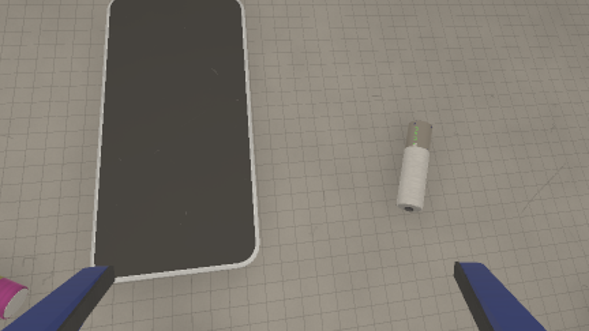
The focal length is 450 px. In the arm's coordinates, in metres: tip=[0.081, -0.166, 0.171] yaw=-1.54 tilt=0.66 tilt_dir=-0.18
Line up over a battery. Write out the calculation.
Battery: at (415, 166)
Where the gripper would land if lowered straight down: (265, 286)
Offset right in the image ≈ 0.078 m
Offset up in the image ≈ 0.061 m
Image right, in the arm's axes = (cos(yaw), sin(yaw)) = (cos(-1.54), sin(-1.54)) = (0.031, -1.000)
Image up, in the arm's axes = (-sin(yaw), cos(yaw)) = (1.000, 0.031)
Move = offset right * image right + offset up * image up = 0.078 * (0.031, -1.000) + 0.061 * (1.000, 0.031) = (0.063, -0.076) m
Goal = tip + move = (0.081, -0.166) + (0.063, -0.076) = (0.144, -0.242) m
Length of the move = sqrt(0.063^2 + (-0.076)^2) = 0.099 m
Already lined up (within 0.02 m)? 0.099 >= 0.02, so no
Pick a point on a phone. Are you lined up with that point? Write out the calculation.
Phone: at (175, 139)
Where the gripper would land if lowered straight down: (265, 286)
Offset right in the image ≈ -0.051 m
Offset up in the image ≈ 0.073 m
Image right, in the arm's axes = (cos(yaw), sin(yaw)) = (cos(-1.54), sin(-1.54)) = (0.031, -1.000)
Image up, in the arm's axes = (-sin(yaw), cos(yaw)) = (1.000, 0.031)
Move = offset right * image right + offset up * image up = -0.051 * (0.031, -1.000) + 0.073 * (1.000, 0.031) = (0.071, 0.053) m
Goal = tip + move = (0.081, -0.166) + (0.071, 0.053) = (0.152, -0.113) m
Length of the move = sqrt(0.071^2 + 0.053^2) = 0.089 m
Lined up (within 0.02 m)? 0.089 >= 0.02, so no
